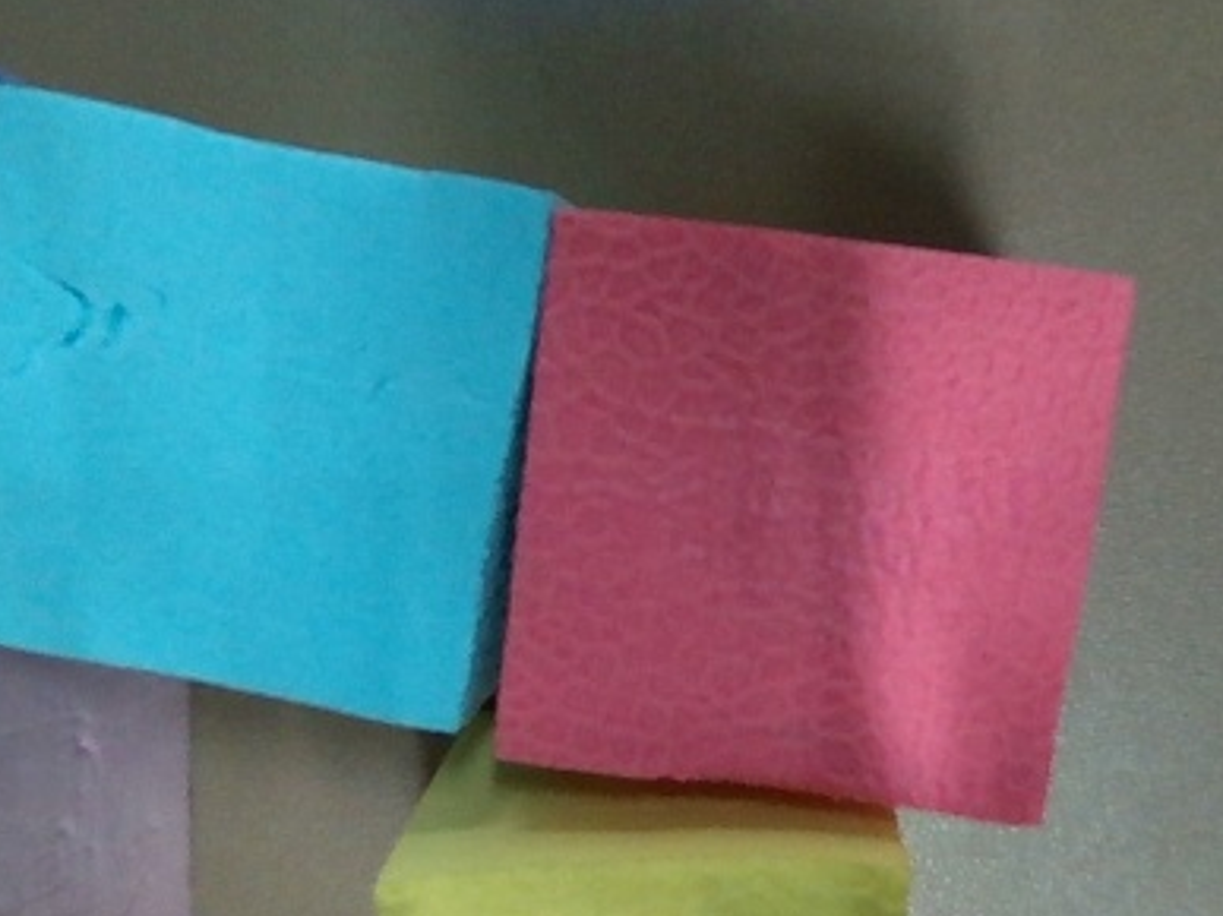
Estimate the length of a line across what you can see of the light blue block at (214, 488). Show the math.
Physical span ≈ 5.7 cm
Opposite edges: (177, 675), (283, 149)
Span in pixels = sqrt((283 - 177)^2 + (675 - 149)^2) = 537 px
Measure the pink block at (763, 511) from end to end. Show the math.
Physical span ≈ 6.0 cm
Opposite edges: (525, 482), (1092, 551)
Span in pixels = sqrt((1092 - 525)^2 + (551 - 482)^2) = 571 px
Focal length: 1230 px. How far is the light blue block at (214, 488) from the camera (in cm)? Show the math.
Depth = focal length * physical span / span in pixels = 1230 * 5.7 / 537 = 13.1 cm
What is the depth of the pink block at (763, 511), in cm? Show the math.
Depth = focal length * physical span / span in pixels = 1230 * 6.0 / 571 = 12.9 cm
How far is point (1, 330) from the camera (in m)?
0.13
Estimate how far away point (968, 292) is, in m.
0.12
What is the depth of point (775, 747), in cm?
13.0
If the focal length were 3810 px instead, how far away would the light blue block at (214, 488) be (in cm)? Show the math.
Depth = focal length * physical span / span in pixels = 3810 * 5.7 / 537 = 40.4 cm
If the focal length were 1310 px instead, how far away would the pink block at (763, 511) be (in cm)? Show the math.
Depth = focal length * physical span / span in pixels = 1310 * 6.0 / 571 = 13.8 cm
